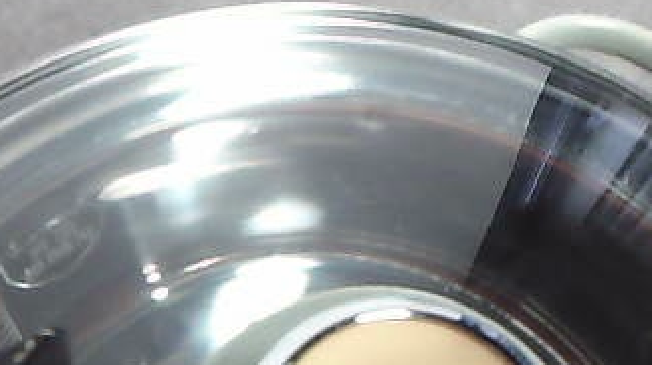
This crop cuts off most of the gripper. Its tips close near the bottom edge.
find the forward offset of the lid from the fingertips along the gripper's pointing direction 4.7 inches.
